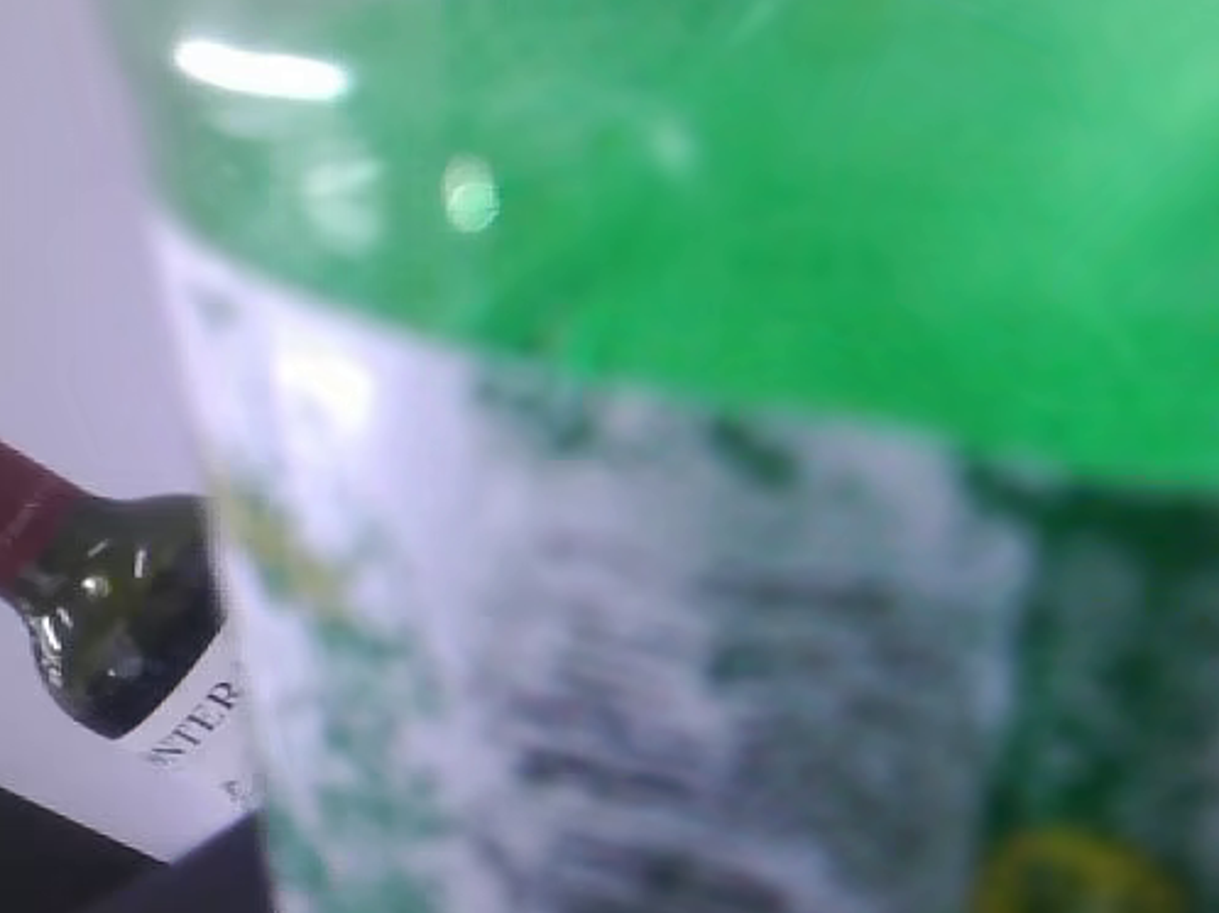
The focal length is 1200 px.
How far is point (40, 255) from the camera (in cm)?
43.4
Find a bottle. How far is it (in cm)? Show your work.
Pixel: (106, 578)
Edge pixels: (70, 715), (143, 499)
Apparent size = √((143 - 70)² + (715 - 499)²) = 228 px
Physical size ≈ 5.2 cm
Distance from the camera = focal length · physical size / apparent size = 1200 · 5.2 / 228 = 27.4 cm
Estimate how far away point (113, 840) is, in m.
0.556
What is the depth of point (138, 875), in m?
0.565
